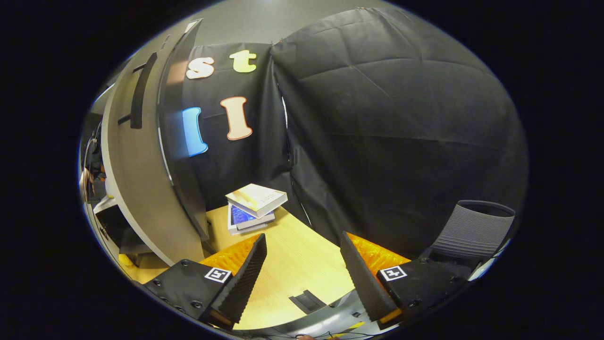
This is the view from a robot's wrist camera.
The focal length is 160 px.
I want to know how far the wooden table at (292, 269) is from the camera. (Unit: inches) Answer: 14.6in
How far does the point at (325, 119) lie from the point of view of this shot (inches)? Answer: 27.1in
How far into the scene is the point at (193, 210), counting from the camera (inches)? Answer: 13.3in
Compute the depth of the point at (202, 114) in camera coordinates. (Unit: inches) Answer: 25.7in
